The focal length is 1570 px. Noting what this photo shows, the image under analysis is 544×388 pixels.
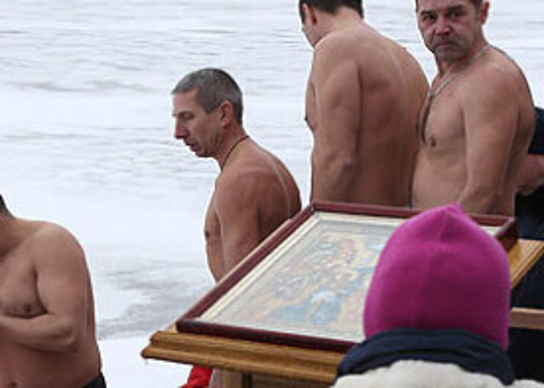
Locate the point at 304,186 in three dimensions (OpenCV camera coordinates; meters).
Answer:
(0.23, -0.06, 11.23)

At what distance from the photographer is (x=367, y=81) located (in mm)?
4443

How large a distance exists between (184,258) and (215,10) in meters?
21.4

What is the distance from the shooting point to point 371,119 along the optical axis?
4.46m

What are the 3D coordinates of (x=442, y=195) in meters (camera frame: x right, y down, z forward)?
(0.44, 0.01, 4.07)

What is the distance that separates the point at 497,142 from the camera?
12.7ft

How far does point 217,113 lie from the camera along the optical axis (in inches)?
166

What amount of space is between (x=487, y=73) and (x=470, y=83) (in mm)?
51

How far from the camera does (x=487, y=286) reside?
1.77m

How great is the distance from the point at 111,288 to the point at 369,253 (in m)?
6.25

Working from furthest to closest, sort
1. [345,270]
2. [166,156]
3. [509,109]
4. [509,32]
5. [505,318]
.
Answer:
1. [509,32]
2. [166,156]
3. [509,109]
4. [345,270]
5. [505,318]

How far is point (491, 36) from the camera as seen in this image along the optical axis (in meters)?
23.3

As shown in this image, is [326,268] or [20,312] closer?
[326,268]

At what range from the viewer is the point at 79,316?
167 inches

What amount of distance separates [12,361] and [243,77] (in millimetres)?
13516

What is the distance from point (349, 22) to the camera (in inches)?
183

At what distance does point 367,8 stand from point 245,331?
2574cm

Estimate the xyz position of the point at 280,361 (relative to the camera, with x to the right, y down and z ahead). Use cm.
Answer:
(1, 25, 231)

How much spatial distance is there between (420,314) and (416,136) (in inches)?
111

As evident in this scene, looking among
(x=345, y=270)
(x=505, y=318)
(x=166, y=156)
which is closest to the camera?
(x=505, y=318)

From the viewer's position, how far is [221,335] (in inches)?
94.3

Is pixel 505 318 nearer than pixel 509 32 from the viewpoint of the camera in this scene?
Yes

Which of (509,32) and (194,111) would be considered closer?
(194,111)
